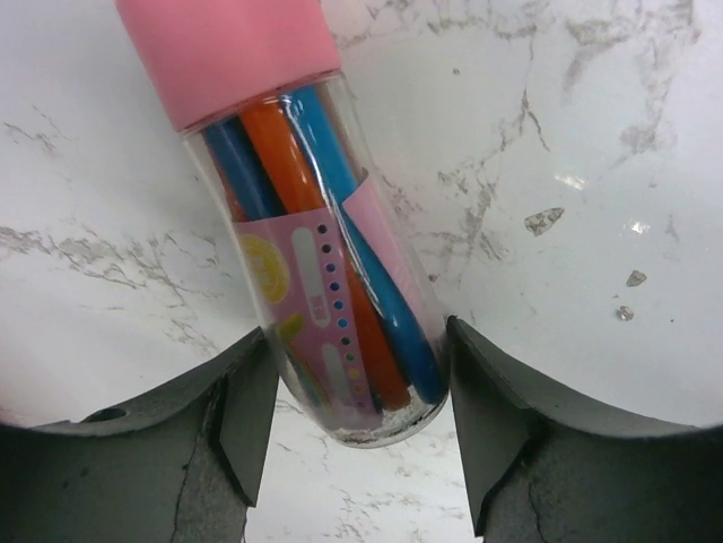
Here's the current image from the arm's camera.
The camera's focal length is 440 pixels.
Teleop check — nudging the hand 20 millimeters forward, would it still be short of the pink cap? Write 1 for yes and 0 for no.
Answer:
0
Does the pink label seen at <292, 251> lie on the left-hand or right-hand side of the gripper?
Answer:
left
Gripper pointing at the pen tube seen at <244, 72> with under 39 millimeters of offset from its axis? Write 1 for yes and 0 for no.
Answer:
0
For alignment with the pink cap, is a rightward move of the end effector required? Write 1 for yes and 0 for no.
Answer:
0
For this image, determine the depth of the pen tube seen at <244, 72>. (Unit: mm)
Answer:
about 89 millimeters
